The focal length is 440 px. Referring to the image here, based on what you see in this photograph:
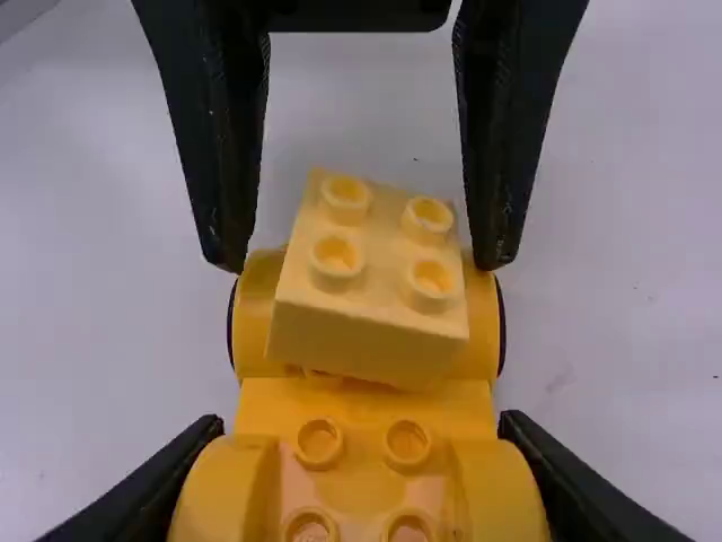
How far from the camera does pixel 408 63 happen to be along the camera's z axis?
23.2cm

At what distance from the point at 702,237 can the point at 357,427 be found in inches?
5.07

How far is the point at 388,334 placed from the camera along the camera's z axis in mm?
75

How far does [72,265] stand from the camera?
14.9 centimetres

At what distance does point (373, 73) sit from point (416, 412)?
0.629 ft

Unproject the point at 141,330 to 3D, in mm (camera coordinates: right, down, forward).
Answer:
(-65, 16, 129)

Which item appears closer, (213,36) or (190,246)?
(213,36)

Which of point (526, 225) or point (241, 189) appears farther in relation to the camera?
point (526, 225)

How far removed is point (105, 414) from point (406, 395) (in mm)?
79

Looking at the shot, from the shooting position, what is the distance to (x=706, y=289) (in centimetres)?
12.6

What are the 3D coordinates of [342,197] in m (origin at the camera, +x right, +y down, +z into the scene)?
(-0.004, -0.016, 0.088)

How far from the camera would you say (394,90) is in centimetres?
21.3

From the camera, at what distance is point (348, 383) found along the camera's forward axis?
0.291 ft

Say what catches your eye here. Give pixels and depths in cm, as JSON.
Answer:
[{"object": "pale yellow block", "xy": [367, 277], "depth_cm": 7.8}]

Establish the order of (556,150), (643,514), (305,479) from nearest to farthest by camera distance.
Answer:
(643,514), (305,479), (556,150)

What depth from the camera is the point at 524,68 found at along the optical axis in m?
0.075

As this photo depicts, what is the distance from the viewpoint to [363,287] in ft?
0.252

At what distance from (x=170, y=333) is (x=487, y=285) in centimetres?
9.0
